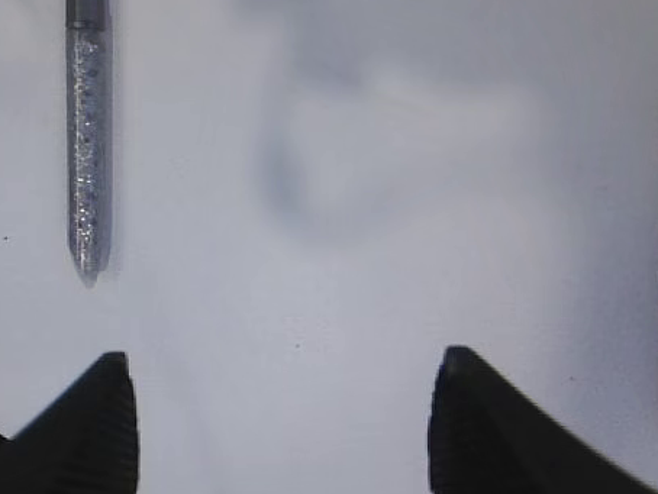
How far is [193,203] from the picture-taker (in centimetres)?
27.4

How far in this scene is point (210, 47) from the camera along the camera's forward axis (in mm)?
259

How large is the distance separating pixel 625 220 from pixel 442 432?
7.00 inches

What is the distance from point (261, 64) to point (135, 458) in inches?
6.89

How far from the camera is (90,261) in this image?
0.895 feet

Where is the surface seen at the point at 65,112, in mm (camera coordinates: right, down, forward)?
(-98, -50, 258)

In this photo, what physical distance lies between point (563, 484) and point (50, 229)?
0.245 meters

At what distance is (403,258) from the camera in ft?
0.896

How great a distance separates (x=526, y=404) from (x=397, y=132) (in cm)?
17.4

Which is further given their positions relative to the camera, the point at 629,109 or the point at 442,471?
the point at 629,109

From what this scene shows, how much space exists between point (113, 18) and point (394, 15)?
0.341ft

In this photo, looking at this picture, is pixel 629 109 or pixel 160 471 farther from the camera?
pixel 160 471

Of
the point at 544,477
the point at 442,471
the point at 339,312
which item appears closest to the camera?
the point at 544,477

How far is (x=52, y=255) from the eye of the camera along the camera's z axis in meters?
0.284

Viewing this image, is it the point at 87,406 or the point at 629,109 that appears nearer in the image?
the point at 87,406

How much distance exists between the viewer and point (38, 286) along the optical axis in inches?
11.32

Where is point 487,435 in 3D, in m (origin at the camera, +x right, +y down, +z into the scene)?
(0.020, 0.024, 0.094)

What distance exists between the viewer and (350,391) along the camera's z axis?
0.287 meters

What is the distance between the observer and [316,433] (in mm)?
293

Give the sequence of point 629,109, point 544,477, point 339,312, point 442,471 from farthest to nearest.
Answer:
point 339,312 > point 629,109 > point 442,471 > point 544,477

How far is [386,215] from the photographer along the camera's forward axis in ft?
0.884

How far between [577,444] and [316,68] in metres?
0.193

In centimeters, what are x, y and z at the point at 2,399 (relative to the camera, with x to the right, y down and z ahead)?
(-14.0, 6.5, 30.1)
